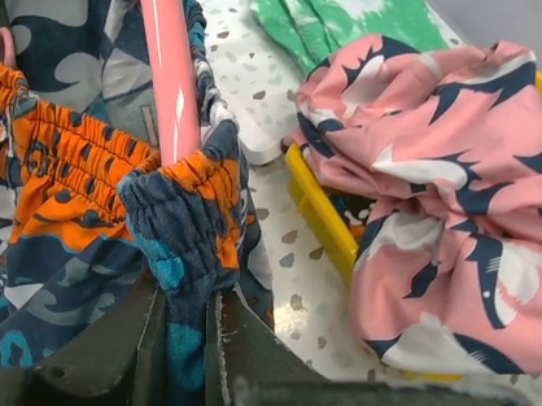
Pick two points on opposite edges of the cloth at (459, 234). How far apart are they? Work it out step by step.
Physical span ≈ 27.1 cm
Endpoints: (459, 48), (459, 372)
Span in the image = 372 - 48 = 324 px
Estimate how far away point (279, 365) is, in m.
0.078
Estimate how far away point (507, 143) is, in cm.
38.6
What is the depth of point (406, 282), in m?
0.414
